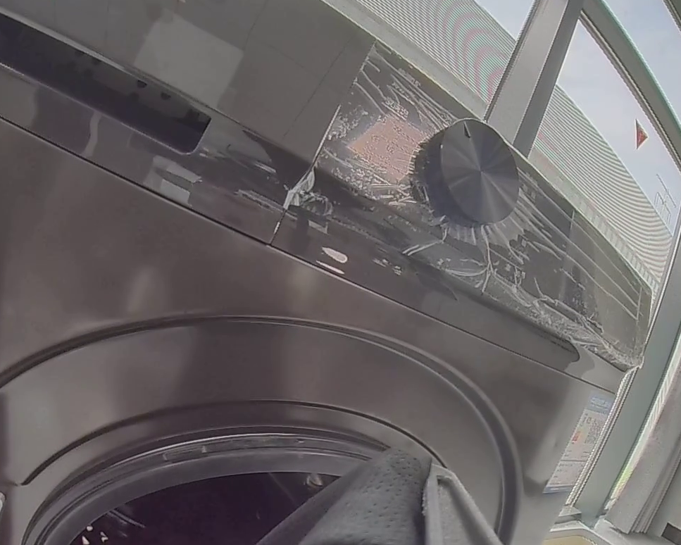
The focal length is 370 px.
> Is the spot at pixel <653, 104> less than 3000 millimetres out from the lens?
yes
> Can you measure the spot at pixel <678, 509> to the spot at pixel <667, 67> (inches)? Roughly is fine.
97 inches
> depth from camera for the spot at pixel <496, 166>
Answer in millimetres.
189 millimetres
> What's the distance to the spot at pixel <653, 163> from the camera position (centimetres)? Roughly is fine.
131 centimetres
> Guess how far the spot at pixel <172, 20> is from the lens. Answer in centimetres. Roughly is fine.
14 centimetres
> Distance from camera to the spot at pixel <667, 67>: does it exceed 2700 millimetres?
no
